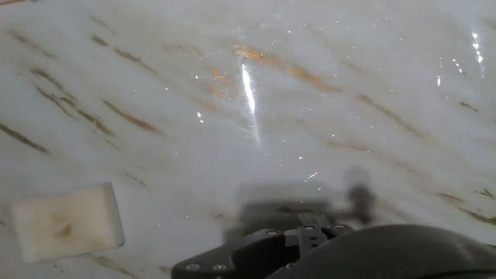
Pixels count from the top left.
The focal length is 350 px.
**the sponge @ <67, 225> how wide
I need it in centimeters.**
approximately 6.5 centimeters

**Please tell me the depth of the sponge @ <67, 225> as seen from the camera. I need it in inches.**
approximately 14.4 inches

